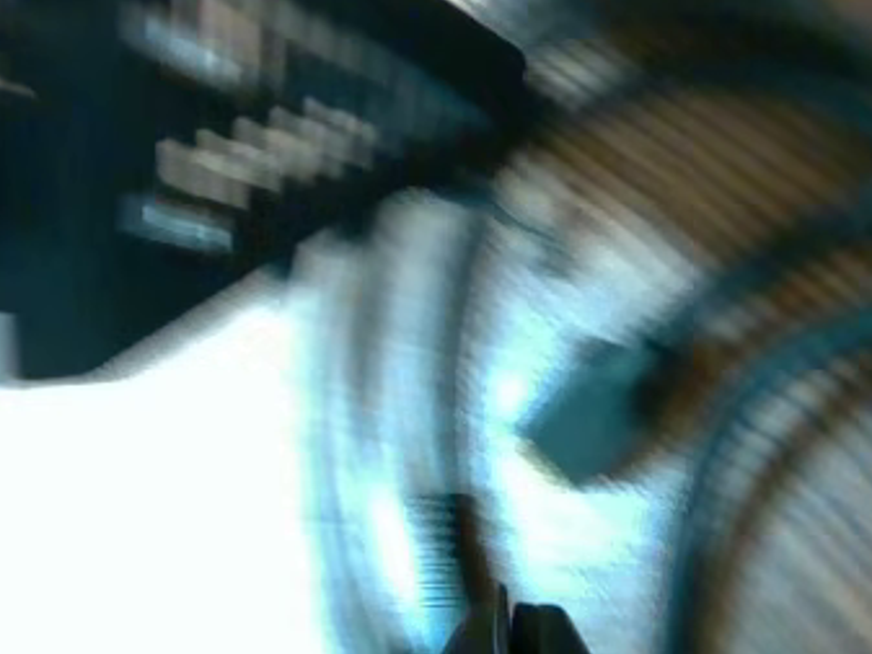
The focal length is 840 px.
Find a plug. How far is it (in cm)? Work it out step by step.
Location: (588, 427)
Edges: (569, 373), (645, 439)
Span in the image = sqrt((645 - 569)**2 + (439 - 373)**2) = 101 px
Physical span ~ 1.6 cm
Distance from the camera = focal length * physical span / span in the image = 840 * 1.6 / 101 = 13.3 cm
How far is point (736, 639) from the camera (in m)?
0.113
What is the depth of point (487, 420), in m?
0.150
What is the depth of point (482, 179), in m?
0.134
